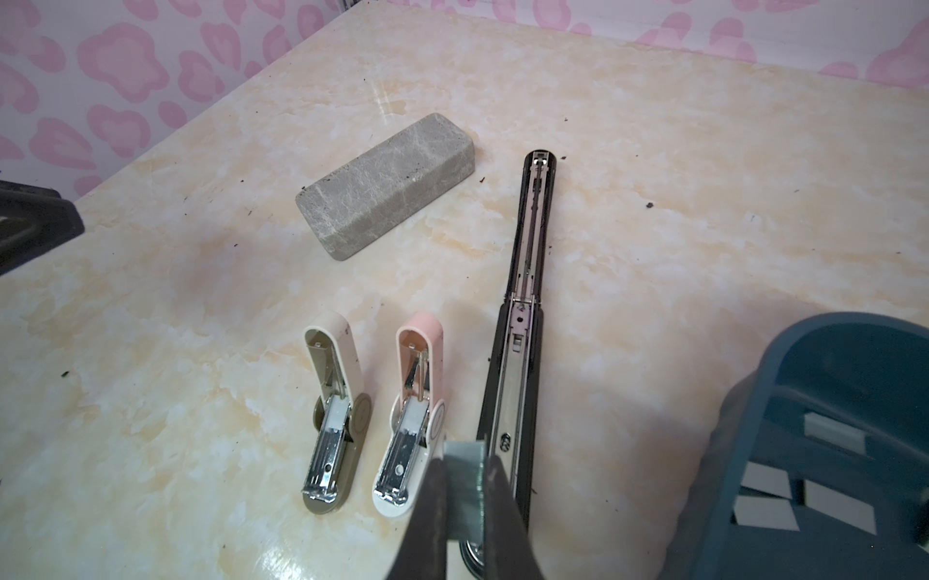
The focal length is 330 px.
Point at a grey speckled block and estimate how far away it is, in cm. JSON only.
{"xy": [395, 178], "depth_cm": 28.2}
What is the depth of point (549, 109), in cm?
35.7
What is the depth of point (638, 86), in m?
0.36
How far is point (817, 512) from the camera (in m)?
0.16
